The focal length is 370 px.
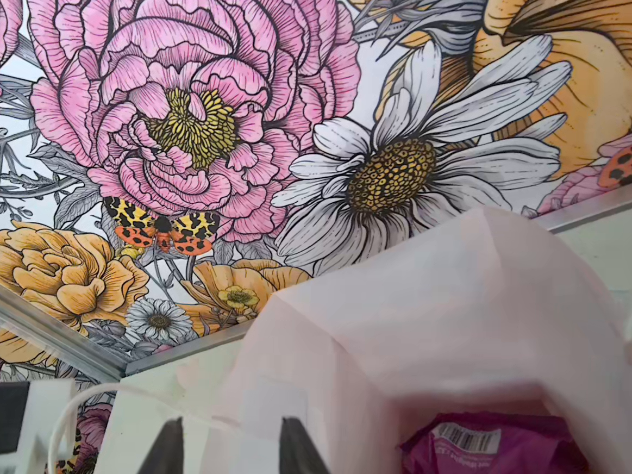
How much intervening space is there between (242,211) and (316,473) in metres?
0.401

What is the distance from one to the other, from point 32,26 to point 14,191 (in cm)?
21.7

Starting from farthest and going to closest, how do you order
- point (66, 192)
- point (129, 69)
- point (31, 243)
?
point (31, 243) → point (66, 192) → point (129, 69)

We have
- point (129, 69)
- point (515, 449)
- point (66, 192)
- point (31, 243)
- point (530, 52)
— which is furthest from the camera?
point (31, 243)

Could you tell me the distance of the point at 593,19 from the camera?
35.5 centimetres

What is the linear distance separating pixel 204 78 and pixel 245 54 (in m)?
0.046

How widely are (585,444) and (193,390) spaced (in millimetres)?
474

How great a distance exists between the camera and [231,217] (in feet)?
1.523

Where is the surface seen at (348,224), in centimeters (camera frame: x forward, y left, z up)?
(48.8, -3.6, 1.5)

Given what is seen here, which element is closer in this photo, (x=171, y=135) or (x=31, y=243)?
(x=171, y=135)

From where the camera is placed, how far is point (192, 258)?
1.675ft

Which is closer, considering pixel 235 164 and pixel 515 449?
pixel 515 449

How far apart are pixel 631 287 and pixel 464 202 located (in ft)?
0.498

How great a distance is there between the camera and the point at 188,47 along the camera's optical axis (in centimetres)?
32.2

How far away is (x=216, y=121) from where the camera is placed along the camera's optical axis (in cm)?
37.4

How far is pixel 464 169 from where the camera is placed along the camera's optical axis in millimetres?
447

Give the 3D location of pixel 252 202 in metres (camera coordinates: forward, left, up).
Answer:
(0.451, 0.081, 0.039)

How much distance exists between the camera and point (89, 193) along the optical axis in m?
0.418

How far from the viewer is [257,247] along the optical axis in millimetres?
505

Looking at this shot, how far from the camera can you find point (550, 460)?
11.04 inches

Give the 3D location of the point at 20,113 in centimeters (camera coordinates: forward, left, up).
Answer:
(34.0, 32.6, 12.9)

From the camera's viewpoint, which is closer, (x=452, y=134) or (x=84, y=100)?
(x=84, y=100)

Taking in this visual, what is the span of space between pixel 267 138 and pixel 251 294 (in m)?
0.264
